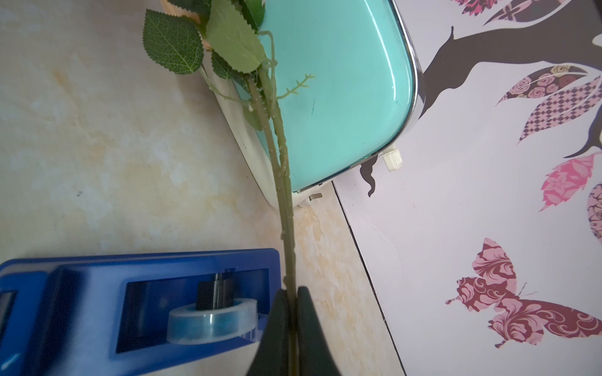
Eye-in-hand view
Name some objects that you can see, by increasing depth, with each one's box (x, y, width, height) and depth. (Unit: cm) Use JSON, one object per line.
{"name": "clear tape roll", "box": [167, 298, 90, 47], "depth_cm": 11.6}
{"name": "turquoise toaster", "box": [218, 0, 204, 206], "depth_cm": 17.0}

